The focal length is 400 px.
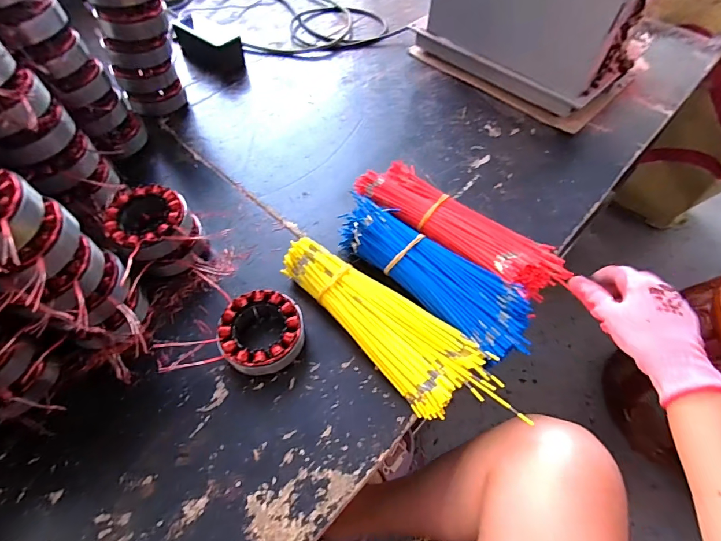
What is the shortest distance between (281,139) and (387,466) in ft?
1.853

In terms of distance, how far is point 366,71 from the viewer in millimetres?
746

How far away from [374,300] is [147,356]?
256 millimetres

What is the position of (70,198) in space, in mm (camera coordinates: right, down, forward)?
(-343, -85, 480)

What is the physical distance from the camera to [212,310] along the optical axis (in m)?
0.475

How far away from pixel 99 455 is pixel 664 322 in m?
0.543

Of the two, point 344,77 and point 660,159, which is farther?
point 660,159

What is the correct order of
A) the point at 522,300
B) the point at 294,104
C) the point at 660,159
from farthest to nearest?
1. the point at 660,159
2. the point at 294,104
3. the point at 522,300

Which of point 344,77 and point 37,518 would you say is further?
point 344,77

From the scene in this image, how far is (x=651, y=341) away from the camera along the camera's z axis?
1.169ft

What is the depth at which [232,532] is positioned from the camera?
34.5 centimetres

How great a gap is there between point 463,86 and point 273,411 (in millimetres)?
626

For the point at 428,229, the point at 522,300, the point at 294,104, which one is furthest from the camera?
the point at 294,104

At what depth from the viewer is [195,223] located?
1.609 feet

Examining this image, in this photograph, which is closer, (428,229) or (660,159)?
(428,229)

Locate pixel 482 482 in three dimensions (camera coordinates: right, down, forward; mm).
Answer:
(129, 225, 422)

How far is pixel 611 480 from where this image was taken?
37.2 cm

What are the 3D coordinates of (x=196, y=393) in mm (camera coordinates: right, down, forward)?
(-170, 129, 417)

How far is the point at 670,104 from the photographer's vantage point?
691mm

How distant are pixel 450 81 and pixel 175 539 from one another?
0.761 meters

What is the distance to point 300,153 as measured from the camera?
0.616 metres

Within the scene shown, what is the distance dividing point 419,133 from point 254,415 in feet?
1.586

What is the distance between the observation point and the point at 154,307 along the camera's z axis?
472 millimetres
